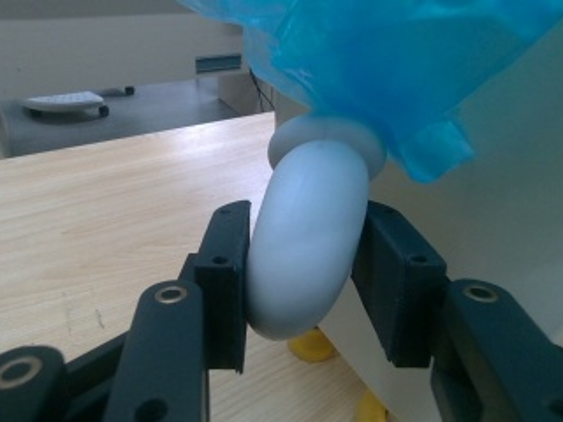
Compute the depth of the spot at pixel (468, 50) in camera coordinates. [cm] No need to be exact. 8
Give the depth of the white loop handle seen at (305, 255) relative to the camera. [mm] 78
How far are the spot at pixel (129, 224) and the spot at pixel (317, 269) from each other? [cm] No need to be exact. 34
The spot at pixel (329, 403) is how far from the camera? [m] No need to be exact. 0.25
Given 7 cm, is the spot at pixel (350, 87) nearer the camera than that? No.
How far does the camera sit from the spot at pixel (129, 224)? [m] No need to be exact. 0.38
